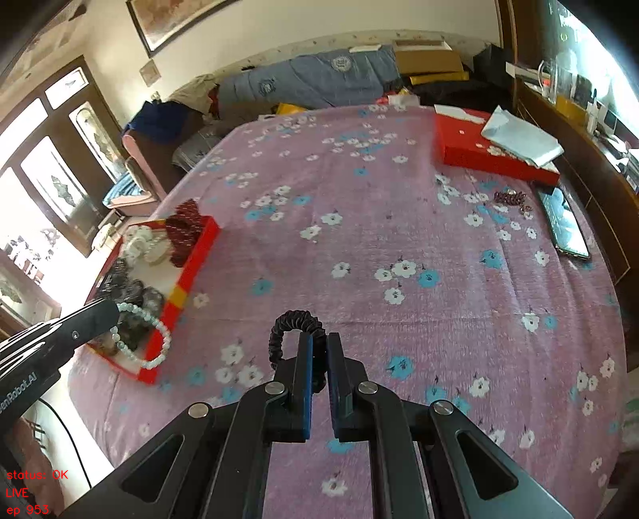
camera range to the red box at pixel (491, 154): 28.4 centimetres.
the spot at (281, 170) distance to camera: 42.8 centimetres.
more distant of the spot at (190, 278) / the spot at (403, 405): The spot at (190, 278).
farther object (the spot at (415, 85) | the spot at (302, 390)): The spot at (415, 85).
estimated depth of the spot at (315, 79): 121.3 centimetres.
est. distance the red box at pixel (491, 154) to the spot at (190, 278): 50.2 centimetres.
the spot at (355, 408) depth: 7.3 centimetres.
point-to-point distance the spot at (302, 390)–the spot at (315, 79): 173.3 centimetres.
